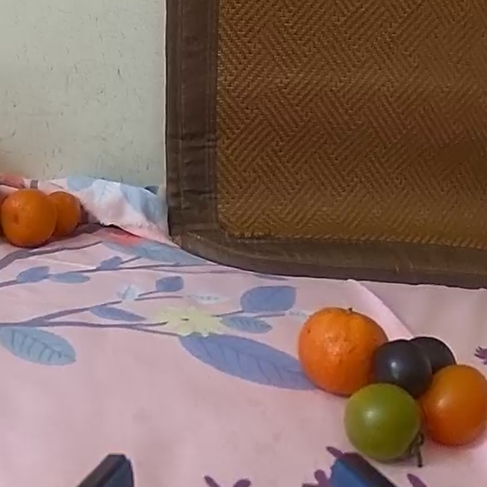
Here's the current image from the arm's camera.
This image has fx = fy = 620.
(1) Tap the small orange located at (29, 215) on its right side, camera view. Does the small orange located at (29, 215) end up farther or closer, relative to the orange tomato-like fruit located at (340, 339)?
A. closer
B. farther
Solution: B
(2) Rotating the image by a half turn, which half holds the small orange located at (29, 215), left or right?
A. left
B. right
Solution: B
(3) Sweeping your eyes across from the left edge, would the orange tomato-like fruit located at (340, 339) be seen before or after the midpoint?
A. after
B. before
Solution: A
(4) A scan reads the image's pixels row by row starting from the bottom. Which does it reach first, the small orange located at (29, 215) or the orange tomato-like fruit located at (340, 339)?
A. the orange tomato-like fruit
B. the small orange
Solution: A
